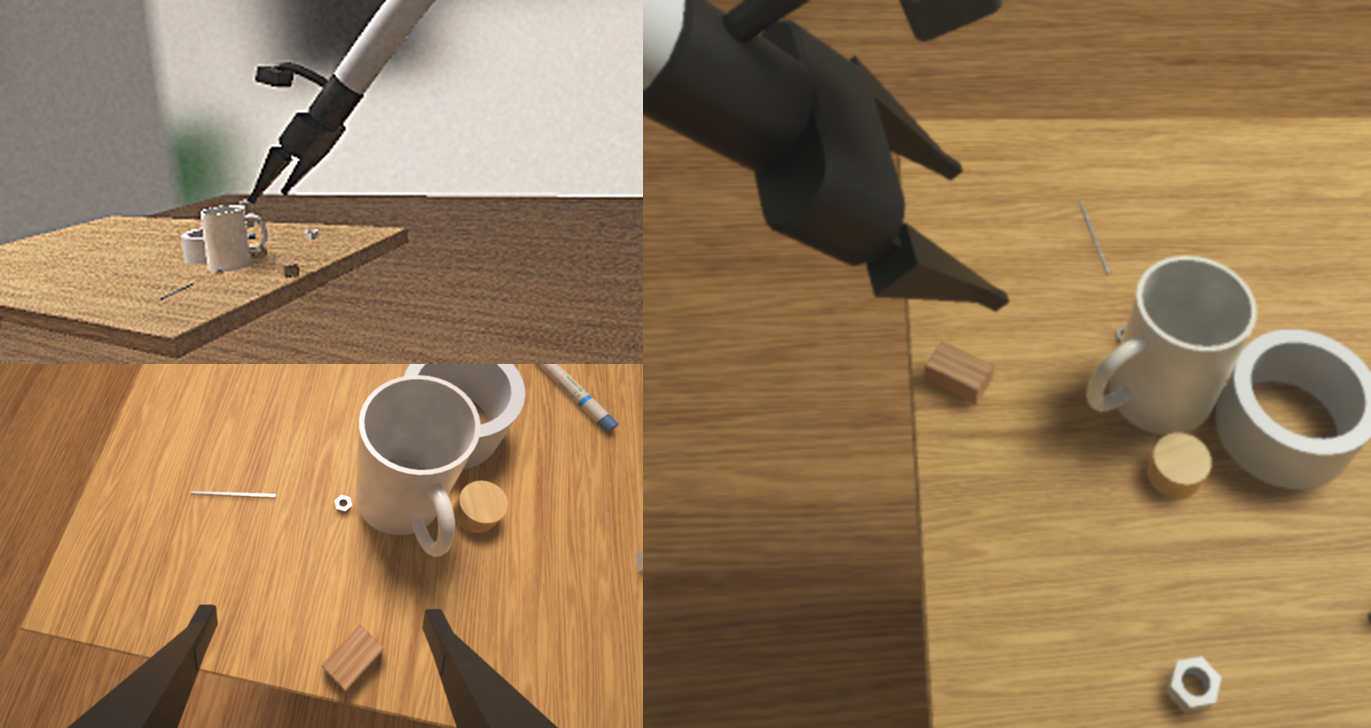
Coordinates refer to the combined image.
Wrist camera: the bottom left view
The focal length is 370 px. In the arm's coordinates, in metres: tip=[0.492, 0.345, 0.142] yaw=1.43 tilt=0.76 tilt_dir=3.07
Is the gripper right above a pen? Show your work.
Pen: pixel (580, 396)
Where the gripper would land, going straight down: (329, 643)
Offset right in the picture ≈ 0.226 m
Offset up in the picture ≈ 0.221 m
Picture right, in the arm's axes = (cos(yaw), sin(yaw)) = (cos(1.43), sin(1.43)) = (0.140, 0.990)
Picture up, in the arm's axes = (-sin(yaw), cos(yaw)) = (-0.990, 0.140)
Move = offset right * picture right + offset up * picture up = 0.226 * (0.140, 0.990) + 0.221 * (-0.990, 0.140) = (-0.187, 0.255) m
Target = tip + move = (0.492, 0.345) + (-0.187, 0.255) = (0.305, 0.600) m
Length of the move = sqrt((-0.187)^2 + 0.255^2) = 0.316 m
Lined up (within 0.02 m)? 0.316 >= 0.02, so no
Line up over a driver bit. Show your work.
Driver bit: pixel (234, 494)
Where the gripper would land, going straight down: (329, 643)
Offset right in the picture ≈ -0.088 m
Offset up in the picture ≈ 0.127 m
Picture right, in the arm's axes = (cos(yaw), sin(yaw)) = (cos(1.43), sin(1.43)) = (0.140, 0.990)
Picture up, in the arm's axes = (-sin(yaw), cos(yaw)) = (-0.990, 0.140)
Move = offset right * picture right + offset up * picture up = -0.088 * (0.140, 0.990) + 0.127 * (-0.990, 0.140) = (-0.138, -0.069) m
Target = tip + move = (0.492, 0.345) + (-0.138, -0.069) = (0.354, 0.276) m
Length of the move = sqrt((-0.138)^2 + (-0.069)^2) = 0.154 m
Lined up already (within 0.02 m)? 0.154 >= 0.02, so no
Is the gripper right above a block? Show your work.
Block: pixel (352, 657)
Where the gripper would land, going straight down: (329, 643)
Offset right in the picture ≈ 0.017 m
Offset up in the picture ≈ -0.012 m
Picture right, in the arm's axes = (cos(yaw), sin(yaw)) = (cos(1.43), sin(1.43)) = (0.140, 0.990)
Picture up, in the arm's axes = (-sin(yaw), cos(yaw)) = (-0.990, 0.140)
Move = offset right * picture right + offset up * picture up = 0.017 * (0.140, 0.990) + (-0.012) * (-0.990, 0.140) = (0.014, 0.015) m
Target = tip + move = (0.492, 0.345) + (0.014, 0.015) = (0.506, 0.360) m
Length of the move = sqrt(0.014^2 + 0.015^2) = 0.021 m
Lined up (within 0.02 m)? 0.021 >= 0.02, so no
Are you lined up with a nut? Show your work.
Nut: pixel (343, 500)
Where the gripper would land, going straight down: (329, 643)
Offset right in the picture ≈ 0.010 m
Offset up in the picture ≈ 0.121 m
Picture right, in the arm's axes = (cos(yaw), sin(yaw)) = (cos(1.43), sin(1.43)) = (0.140, 0.990)
Picture up, in the arm's axes = (-sin(yaw), cos(yaw)) = (-0.990, 0.140)
Move = offset right * picture right + offset up * picture up = 0.010 * (0.140, 0.990) + 0.121 * (-0.990, 0.140) = (-0.118, 0.027) m
Target = tip + move = (0.492, 0.345) + (-0.118, 0.027) = (0.374, 0.372) m
Length of the move = sqrt((-0.118)^2 + 0.027^2) = 0.121 m
Lined up (within 0.02 m)? 0.121 >= 0.02, so no
